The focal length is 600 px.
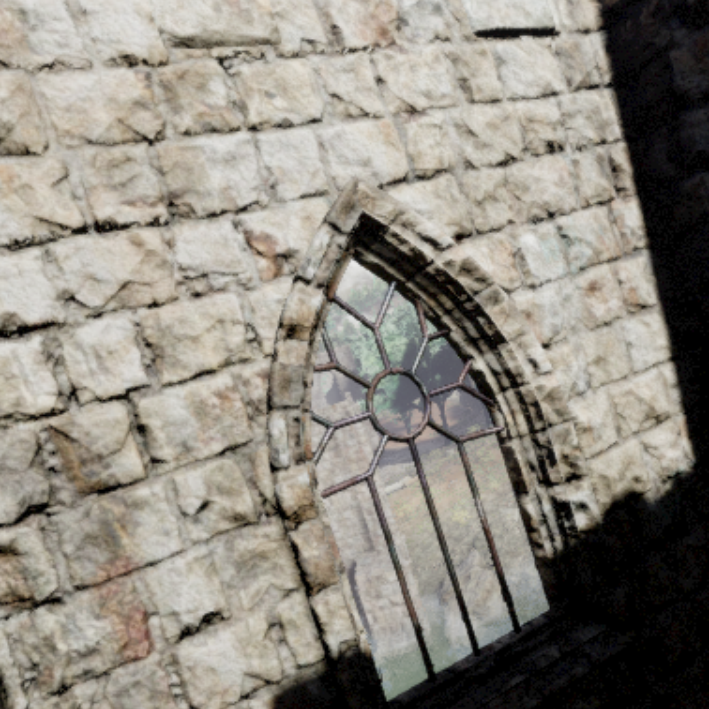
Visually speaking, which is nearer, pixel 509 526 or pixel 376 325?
pixel 376 325

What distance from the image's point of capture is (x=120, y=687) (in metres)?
2.57

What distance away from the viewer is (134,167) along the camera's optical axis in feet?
10.5

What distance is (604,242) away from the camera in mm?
4711

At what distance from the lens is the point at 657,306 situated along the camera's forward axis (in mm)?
4841

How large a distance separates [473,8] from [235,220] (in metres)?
2.38

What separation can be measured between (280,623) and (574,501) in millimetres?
2192

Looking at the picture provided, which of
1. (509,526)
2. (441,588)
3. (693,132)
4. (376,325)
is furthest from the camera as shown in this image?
(509,526)

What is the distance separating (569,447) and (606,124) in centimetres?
250

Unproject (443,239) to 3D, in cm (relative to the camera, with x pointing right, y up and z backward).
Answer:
(54, 68, -394)

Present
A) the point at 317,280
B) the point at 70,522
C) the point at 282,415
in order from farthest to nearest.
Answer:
the point at 317,280 > the point at 282,415 > the point at 70,522

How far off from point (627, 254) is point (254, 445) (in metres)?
3.26

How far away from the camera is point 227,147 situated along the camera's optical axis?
347 centimetres

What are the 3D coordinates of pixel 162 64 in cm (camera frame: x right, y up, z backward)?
(-103, 151, -340)

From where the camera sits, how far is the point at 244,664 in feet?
9.35

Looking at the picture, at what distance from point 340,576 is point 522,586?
2338 centimetres

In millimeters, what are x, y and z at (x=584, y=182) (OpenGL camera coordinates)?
(1640, 1185, -4730)

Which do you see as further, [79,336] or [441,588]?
[441,588]

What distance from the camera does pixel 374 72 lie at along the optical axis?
13.3 feet

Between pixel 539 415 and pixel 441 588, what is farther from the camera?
pixel 441 588

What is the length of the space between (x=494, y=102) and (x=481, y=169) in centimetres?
52

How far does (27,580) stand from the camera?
8.22ft

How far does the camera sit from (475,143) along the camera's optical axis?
4.32 meters
